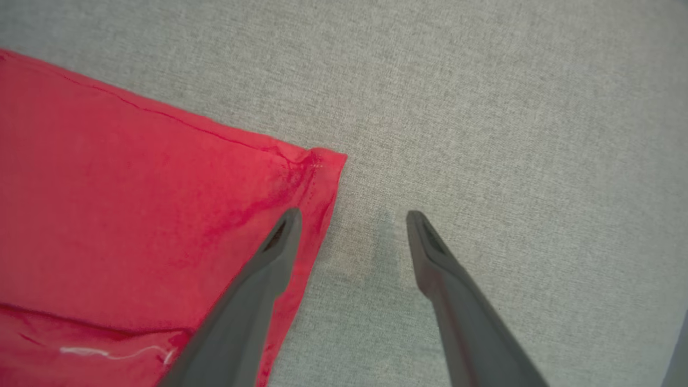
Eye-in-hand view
How much distance separates the camera from pixel x=396, y=338 in inches?

5.8

How much distance separates the camera from pixel x=541, y=144 in inches?

6.0

How much distance separates the camera from pixel x=353, y=148 in inches?

5.5

How much distance separates the camera from pixel x=593, y=227 in inches?

6.2

How much distance separates the camera from pixel x=381, y=34 in inches?

5.6

How much distance separates the camera from pixel x=614, y=256 in inches?

6.3

